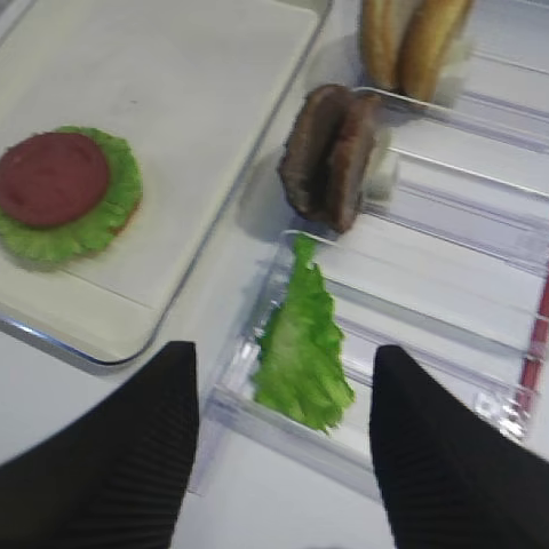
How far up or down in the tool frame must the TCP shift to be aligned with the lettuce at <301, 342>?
Go 8.5 cm down.
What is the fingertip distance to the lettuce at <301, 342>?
Around 17.9 cm to the lettuce at <301, 342>.
